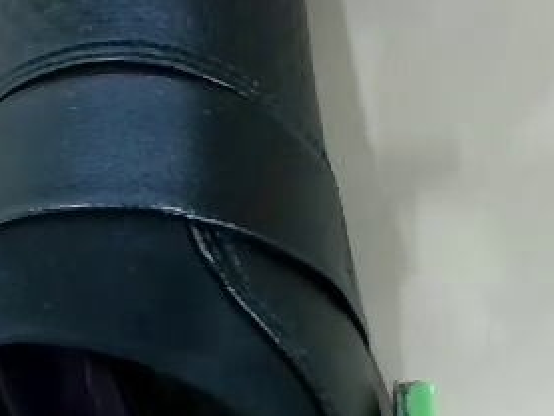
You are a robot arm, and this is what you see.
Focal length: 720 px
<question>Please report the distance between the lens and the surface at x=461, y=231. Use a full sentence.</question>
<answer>Looking through the camera, the surface at x=461, y=231 is about 7.2 inches away.</answer>
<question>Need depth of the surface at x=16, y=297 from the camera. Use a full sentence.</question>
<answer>From the viewpoint of this photo, the surface at x=16, y=297 is 3.5 inches away.</answer>
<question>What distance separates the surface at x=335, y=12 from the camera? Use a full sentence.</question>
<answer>Along the camera's viewing axis, the surface at x=335, y=12 is 6.9 inches out.</answer>
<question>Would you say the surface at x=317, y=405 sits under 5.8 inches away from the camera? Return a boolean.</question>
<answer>true</answer>
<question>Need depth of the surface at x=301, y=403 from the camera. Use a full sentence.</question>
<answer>The z-distance from the camera to the surface at x=301, y=403 is 3.7 inches.</answer>
